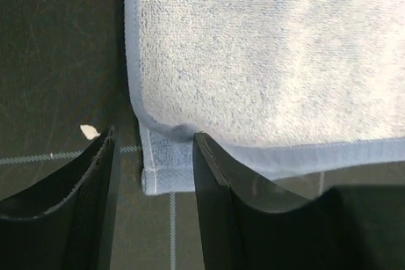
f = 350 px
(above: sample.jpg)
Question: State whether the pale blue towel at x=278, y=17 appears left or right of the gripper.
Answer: right

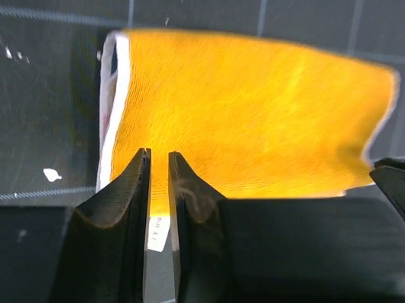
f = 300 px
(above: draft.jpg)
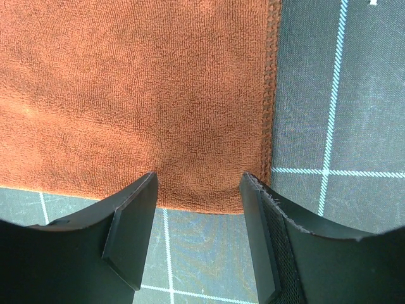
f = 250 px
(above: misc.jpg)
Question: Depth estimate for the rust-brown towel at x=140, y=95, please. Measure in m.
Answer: approx. 0.156 m

